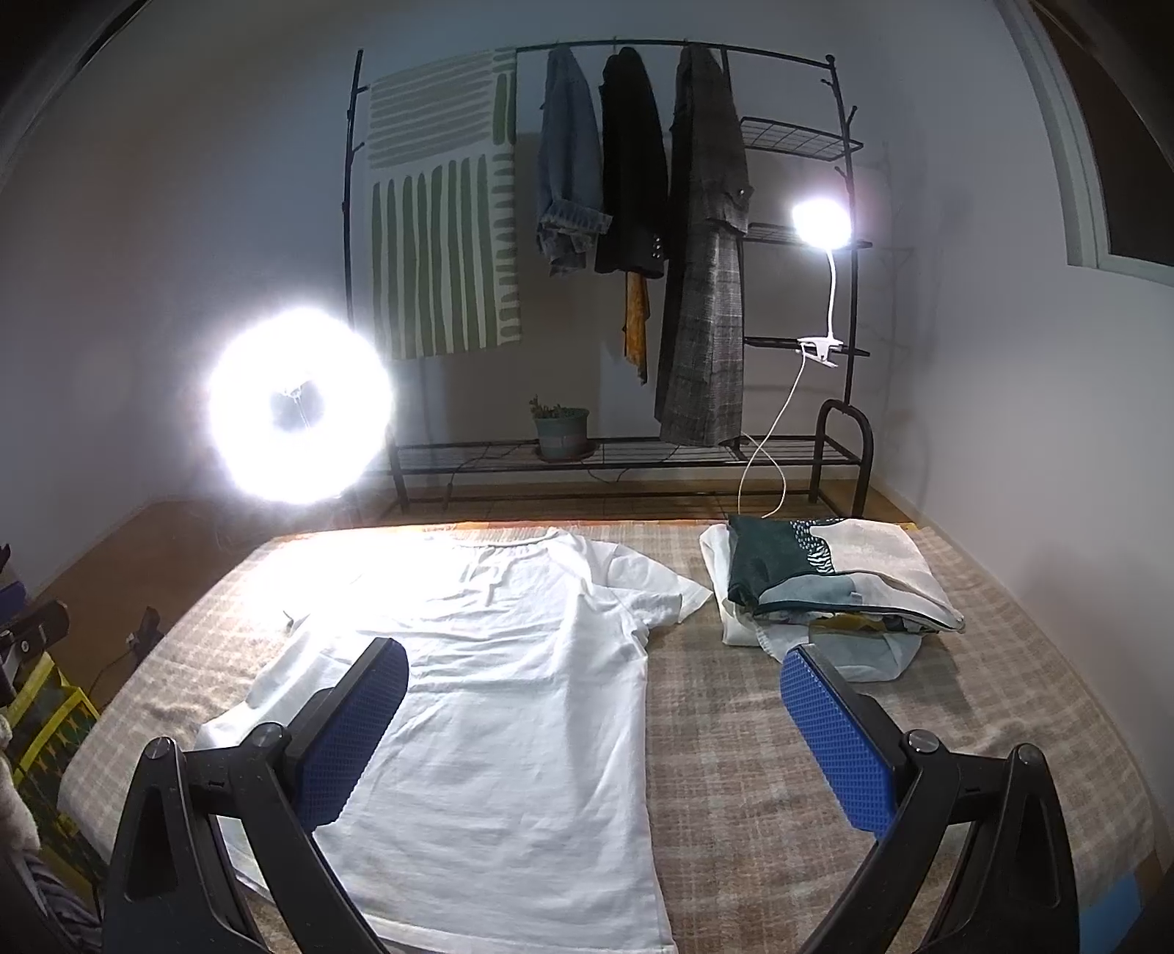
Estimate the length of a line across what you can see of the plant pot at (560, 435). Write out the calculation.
True span ~ 13.4 cm
Edges: (537, 434), (586, 434)
Span in the image = 586 - 537 = 49 px
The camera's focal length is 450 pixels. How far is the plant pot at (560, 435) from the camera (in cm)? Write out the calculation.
Distance from the camera = focal length * true span / span in the image = 450 * 13.4 / 49 = 123.1 cm
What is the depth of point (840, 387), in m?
1.50
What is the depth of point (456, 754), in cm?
31.8
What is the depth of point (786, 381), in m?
1.53
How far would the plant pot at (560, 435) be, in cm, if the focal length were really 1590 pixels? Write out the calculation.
Distance from the camera = focal length * true span / span in the image = 1590 * 13.4 / 49 = 434.8 cm
